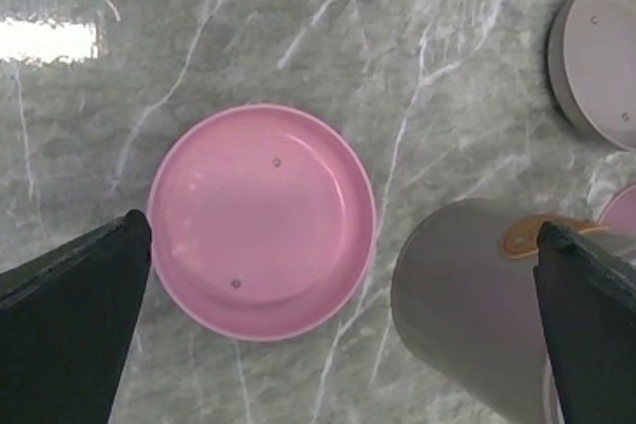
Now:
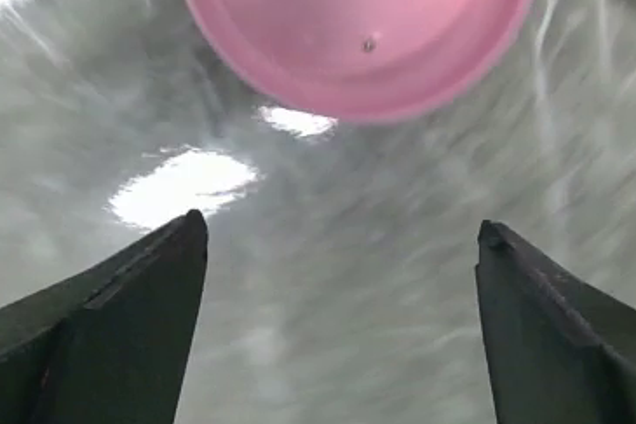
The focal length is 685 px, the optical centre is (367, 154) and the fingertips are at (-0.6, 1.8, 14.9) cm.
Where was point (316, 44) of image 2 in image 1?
[203, 265]
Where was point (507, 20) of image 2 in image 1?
[329, 309]
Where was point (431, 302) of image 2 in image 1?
out of view
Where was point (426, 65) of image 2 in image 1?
[265, 313]
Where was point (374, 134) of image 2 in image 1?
[204, 345]
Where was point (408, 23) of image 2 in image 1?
[267, 282]
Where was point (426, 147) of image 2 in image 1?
[233, 372]
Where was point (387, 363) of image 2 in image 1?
out of view
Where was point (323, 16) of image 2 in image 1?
[217, 250]
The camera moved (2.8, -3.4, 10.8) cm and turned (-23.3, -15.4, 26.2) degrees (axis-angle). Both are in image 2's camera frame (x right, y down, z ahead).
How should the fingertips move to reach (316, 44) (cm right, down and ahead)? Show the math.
In image 1: (203, 265)
Lens distortion: small
Corrected for the turn = (203, 265) rotated by (23.3, 15.4, -26.2) degrees = (387, 10)
Parallax in x = 387 - 316 = 71 px
Pixels from centre = 387 - 367 = 20 px
Depth = (focal length * move right - pixels from centre * move ahead) / parallax = (685 * 2.8 - 20 * 10.8) / 71 = (1918 - 216) / 71 = 1702 / 71 = 24.0 cm
Right of the camera = (x - centre x) * depth / focal length = (316 - 367) * 24.0 / 685 = -1.8 cm
Down from the camera = (y - centre y) * depth / focal length = (44 - 154) * 24.0 / 685 = -3.9 cm
Offset = (right, down, depth) - fingertips = (-1.8, -3.9, 24.0) - (-0.6, 1.8, 14.9) = (-1.2, -5.7, 9.1) cm
Between the fingers? no
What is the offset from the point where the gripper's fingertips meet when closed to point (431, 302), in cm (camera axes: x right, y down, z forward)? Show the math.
In image 1: out of view, so can't triangulate
Depth: about 29.0 cm
Right of the camera = (x - centre x) * depth / focal length = (431 - 367) * 29.0 / 685 = 2.7 cm
Down from the camera = (y - centre y) * depth / focal length = (302 - 154) * 29.0 / 685 = 6.3 cm
Offset = (right, down, depth) - fingertips = (2.7, 6.3, 29.0) - (-0.6, 1.8, 14.9) = (3.3, 4.5, 14.1) cm
Between the fingers? no
